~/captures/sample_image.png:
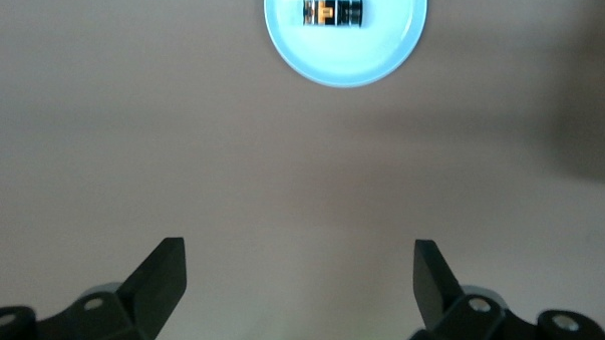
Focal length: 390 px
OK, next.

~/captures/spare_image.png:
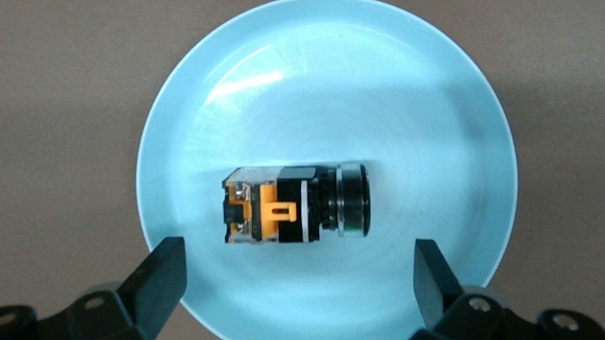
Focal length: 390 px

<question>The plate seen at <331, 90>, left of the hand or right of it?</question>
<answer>right</answer>
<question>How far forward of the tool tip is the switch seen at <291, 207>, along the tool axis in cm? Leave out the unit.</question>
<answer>0.8</answer>
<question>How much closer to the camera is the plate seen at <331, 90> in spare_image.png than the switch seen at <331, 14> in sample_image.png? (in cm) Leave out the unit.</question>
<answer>23.3</answer>
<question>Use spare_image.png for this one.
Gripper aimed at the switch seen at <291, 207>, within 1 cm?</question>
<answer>Nope</answer>
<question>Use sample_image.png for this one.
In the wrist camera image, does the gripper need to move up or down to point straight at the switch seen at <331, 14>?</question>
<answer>up</answer>
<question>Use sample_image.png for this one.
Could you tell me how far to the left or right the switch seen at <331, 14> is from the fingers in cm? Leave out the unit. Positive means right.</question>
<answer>1.8</answer>
